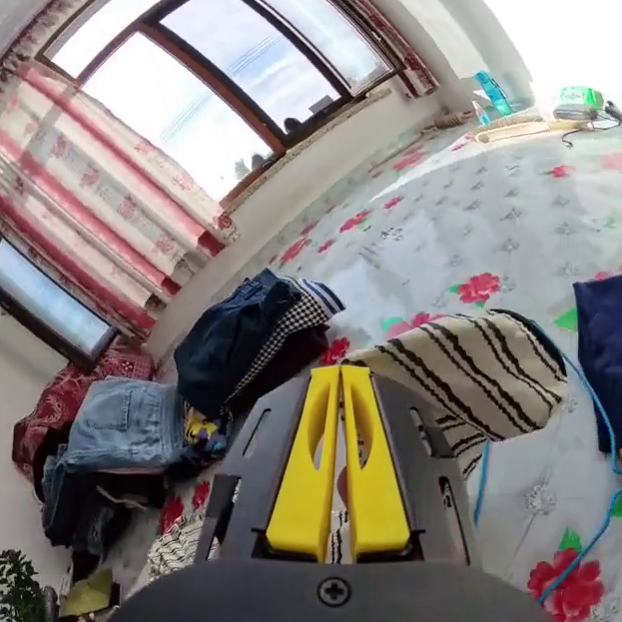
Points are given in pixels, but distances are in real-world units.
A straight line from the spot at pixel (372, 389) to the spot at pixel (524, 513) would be 26 centimetres long.
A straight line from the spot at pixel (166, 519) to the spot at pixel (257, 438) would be 77 centimetres long.
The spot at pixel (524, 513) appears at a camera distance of 17 centimetres.
